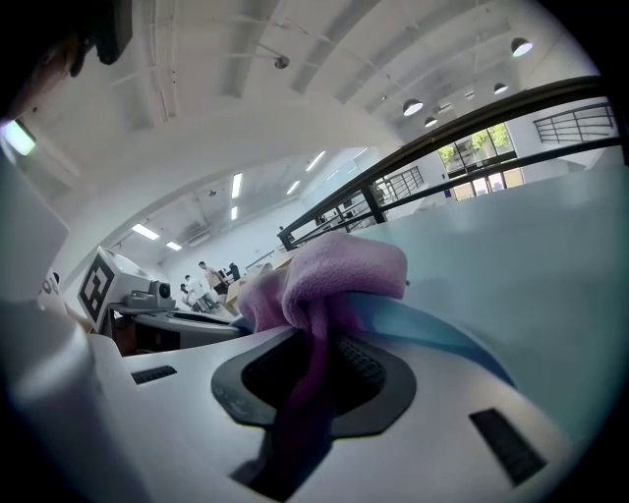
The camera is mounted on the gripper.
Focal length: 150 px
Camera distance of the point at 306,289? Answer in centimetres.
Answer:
9.4cm
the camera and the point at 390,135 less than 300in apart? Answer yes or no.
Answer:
yes
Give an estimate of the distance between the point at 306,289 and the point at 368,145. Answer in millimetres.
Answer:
4945mm
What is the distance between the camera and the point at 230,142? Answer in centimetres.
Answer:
168.3cm
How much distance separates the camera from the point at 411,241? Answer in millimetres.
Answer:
336mm
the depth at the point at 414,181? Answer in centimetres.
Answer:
479.4cm
